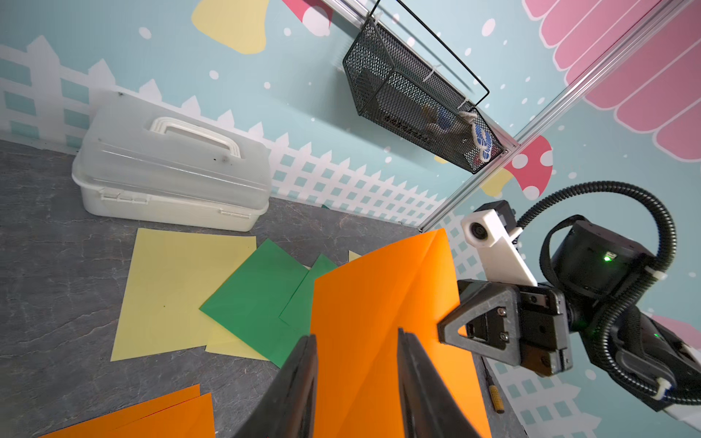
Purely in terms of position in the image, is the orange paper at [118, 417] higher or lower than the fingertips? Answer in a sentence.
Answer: The orange paper at [118, 417] is lower in the image.
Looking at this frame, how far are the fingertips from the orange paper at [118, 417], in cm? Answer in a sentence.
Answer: The gap between the jaw tips and the orange paper at [118, 417] is about 36.1 cm.
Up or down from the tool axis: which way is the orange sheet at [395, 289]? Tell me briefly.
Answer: It's down.
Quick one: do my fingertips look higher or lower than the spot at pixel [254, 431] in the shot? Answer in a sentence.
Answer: In the shot, the fingertips appear higher than the spot at pixel [254, 431].
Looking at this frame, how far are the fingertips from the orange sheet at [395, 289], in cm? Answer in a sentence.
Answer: The gap between the jaw tips and the orange sheet at [395, 289] is about 13.1 cm.
